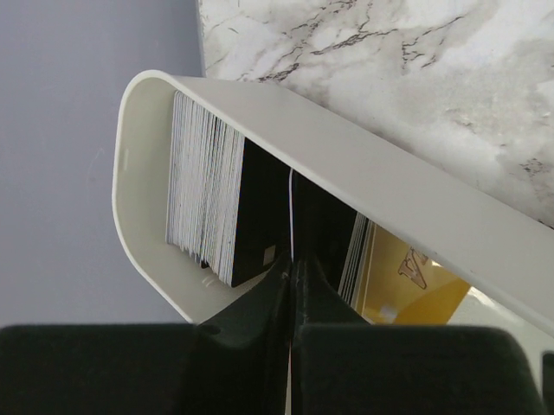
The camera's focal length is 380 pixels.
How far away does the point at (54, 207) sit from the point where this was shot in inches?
about 9.4 inches
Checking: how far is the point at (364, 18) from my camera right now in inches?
about 6.9 inches
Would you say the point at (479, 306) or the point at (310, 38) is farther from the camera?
the point at (310, 38)
